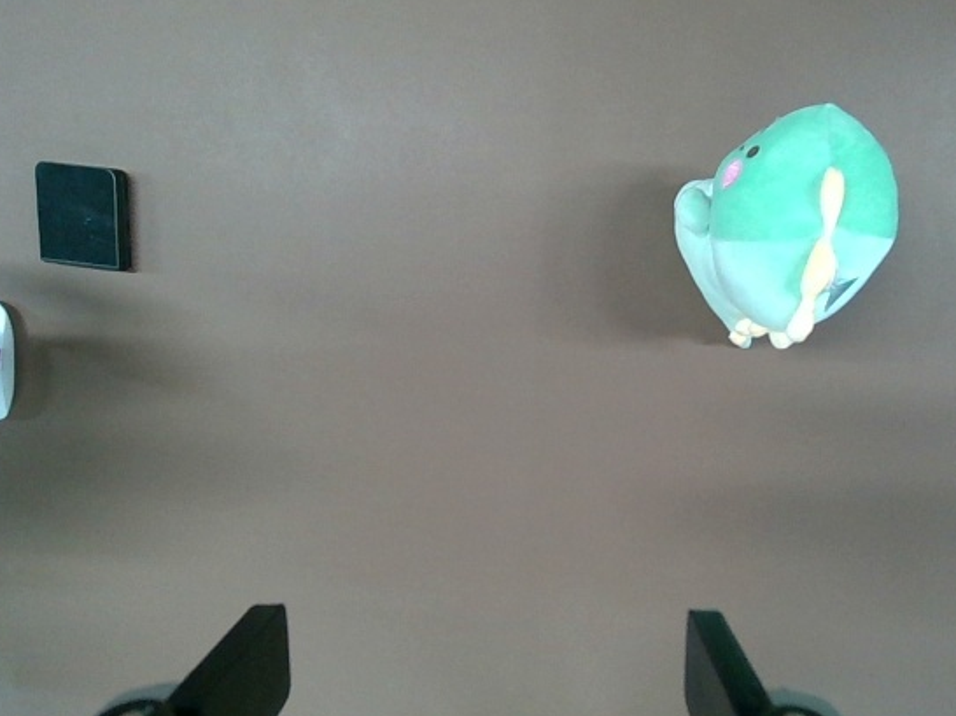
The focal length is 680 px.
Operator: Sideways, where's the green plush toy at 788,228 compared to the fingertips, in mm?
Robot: right 149 mm
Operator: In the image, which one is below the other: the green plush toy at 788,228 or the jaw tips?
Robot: the jaw tips
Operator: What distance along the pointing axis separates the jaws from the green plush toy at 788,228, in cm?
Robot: 21.6 cm
